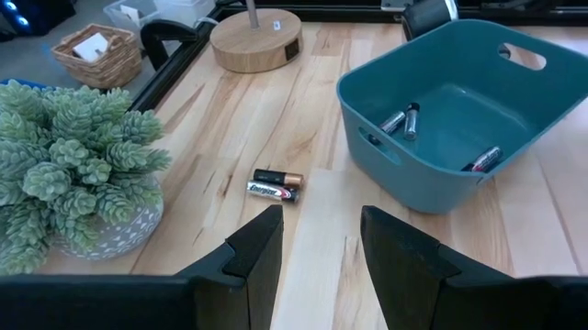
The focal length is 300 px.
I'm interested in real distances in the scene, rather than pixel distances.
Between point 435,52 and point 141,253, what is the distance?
1.176ft

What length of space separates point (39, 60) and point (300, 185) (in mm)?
3019

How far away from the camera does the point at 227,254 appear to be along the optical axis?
0.224 feet

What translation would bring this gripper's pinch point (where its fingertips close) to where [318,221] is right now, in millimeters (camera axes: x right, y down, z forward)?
(9, 29, 157)

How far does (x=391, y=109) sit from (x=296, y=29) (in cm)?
20.2

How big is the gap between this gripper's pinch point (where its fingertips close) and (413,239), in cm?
4.0

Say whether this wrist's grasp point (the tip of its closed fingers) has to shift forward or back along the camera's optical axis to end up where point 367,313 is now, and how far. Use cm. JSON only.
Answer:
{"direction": "forward", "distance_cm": 10.5}

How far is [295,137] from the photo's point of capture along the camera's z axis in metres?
0.336

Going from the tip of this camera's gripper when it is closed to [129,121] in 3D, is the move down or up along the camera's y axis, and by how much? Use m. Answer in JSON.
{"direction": "up", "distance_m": 0.053}

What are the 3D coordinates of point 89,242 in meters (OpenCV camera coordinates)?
(-0.137, 0.049, 0.194)

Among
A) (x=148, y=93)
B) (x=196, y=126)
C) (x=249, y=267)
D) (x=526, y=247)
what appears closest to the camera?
(x=249, y=267)

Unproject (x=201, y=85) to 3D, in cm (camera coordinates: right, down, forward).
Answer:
(-13.4, -11.5, 41.6)

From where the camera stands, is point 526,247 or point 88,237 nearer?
point 88,237

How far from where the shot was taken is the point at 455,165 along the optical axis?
0.289 m

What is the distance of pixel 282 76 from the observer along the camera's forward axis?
0.414 meters

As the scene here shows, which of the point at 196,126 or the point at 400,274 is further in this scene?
the point at 196,126

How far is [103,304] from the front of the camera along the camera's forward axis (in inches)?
1.39

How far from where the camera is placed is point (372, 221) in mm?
91

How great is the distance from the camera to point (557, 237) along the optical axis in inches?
9.37

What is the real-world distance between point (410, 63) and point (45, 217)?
0.334 meters

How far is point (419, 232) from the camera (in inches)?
3.17

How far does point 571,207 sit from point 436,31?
0.205m

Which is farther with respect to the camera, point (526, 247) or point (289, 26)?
point (289, 26)

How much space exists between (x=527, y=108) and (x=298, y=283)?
0.292 meters

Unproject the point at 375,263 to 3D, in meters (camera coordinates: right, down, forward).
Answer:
(0.024, 0.029, 0.090)

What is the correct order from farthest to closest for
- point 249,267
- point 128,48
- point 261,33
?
point 128,48
point 261,33
point 249,267

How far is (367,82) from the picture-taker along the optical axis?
11.40 inches
